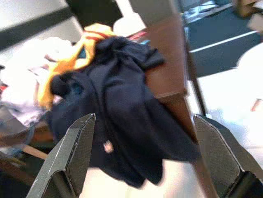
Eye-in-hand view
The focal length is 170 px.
Which is at less depth: the navy garment near (x=123, y=119) or pixel (x=31, y=113)? Return JSON.

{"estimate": "navy garment near (x=123, y=119)"}

is pixel (x=165, y=101) closer than 0.15 m to the camera
Return JSON.

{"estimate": false}

Compute the depth of pixel (x=191, y=144) in camera coordinates. Answer in m. Return JSON.

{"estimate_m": 0.314}

At what distance from the camera does pixel (x=103, y=67) appear (m)? Return JSON.

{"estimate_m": 0.386}

Between pixel (x=31, y=113) and pixel (x=241, y=190), what's the distance (m)? Return JSON.

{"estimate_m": 0.546}

